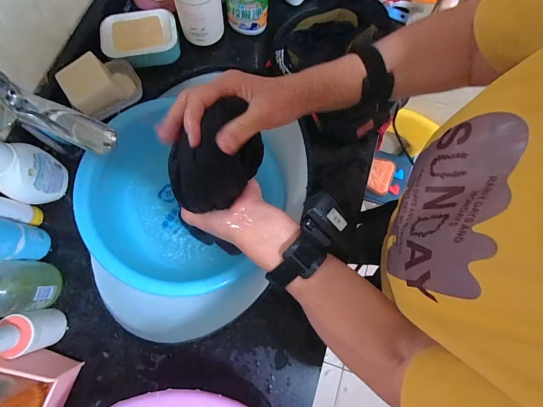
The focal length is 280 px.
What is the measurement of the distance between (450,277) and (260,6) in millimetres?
494

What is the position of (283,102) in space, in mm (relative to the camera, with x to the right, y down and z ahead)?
(11, -97, 271)

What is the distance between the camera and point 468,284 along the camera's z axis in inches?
7.19

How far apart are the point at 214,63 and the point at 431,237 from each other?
467mm

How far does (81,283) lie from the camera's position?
42.0 cm

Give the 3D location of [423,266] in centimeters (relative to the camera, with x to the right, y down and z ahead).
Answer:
(11.6, 4.8, 22.3)

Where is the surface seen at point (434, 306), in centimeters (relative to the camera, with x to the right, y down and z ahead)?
(11.6, 7.3, 20.7)

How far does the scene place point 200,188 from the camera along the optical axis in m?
0.29

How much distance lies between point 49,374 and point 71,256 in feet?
0.56

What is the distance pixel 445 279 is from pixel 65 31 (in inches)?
24.24

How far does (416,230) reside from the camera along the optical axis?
242 mm

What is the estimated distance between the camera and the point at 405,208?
27.2 cm

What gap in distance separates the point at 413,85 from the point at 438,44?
4.0cm

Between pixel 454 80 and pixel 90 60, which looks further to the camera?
pixel 90 60

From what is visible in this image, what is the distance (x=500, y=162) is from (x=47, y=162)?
1.774 ft

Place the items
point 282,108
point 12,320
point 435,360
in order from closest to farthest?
point 435,360, point 282,108, point 12,320

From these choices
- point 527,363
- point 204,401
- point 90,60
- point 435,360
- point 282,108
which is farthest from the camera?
point 90,60

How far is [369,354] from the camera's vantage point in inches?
9.87

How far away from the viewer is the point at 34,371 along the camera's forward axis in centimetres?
32.3

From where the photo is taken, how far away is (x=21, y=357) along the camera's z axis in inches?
13.15

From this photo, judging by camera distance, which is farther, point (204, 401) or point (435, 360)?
point (204, 401)

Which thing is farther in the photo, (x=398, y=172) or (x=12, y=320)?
(x=398, y=172)

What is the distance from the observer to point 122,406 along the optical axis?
291 millimetres
